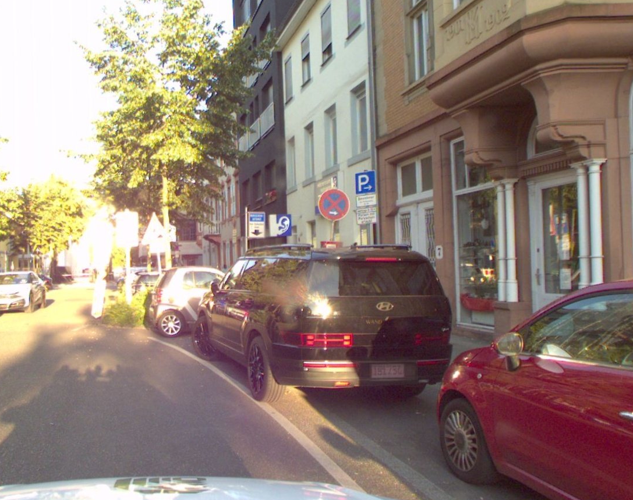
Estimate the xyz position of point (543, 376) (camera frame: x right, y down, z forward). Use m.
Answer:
(1.20, 0.72, 3.71)

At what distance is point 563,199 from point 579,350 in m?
6.87

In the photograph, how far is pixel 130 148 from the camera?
687 inches

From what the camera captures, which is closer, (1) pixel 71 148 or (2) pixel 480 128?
(2) pixel 480 128

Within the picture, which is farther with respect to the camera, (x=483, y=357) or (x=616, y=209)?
(x=616, y=209)

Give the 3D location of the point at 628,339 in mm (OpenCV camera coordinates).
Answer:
(1485, 453, 3442)

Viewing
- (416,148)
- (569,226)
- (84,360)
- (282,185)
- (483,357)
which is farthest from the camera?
(282,185)

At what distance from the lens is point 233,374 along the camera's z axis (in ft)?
25.5

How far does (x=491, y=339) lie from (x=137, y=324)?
11.8 meters

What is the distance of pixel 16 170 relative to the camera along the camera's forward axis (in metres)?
23.3

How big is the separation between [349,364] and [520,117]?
250 inches

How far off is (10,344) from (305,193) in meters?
13.0

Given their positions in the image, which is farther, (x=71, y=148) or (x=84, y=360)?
(x=71, y=148)

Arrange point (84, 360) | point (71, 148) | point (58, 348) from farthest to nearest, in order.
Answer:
point (71, 148)
point (58, 348)
point (84, 360)

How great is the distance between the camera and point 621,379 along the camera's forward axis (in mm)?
3264

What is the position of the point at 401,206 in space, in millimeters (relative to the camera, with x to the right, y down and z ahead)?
(1822, -1036, 15113)

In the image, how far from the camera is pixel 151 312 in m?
14.6

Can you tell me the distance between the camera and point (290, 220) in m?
21.5

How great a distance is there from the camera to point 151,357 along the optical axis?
8.91 metres

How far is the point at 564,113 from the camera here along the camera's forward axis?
8.66 meters

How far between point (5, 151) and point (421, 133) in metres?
19.7

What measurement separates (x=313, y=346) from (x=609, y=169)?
203 inches

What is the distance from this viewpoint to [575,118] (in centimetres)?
866
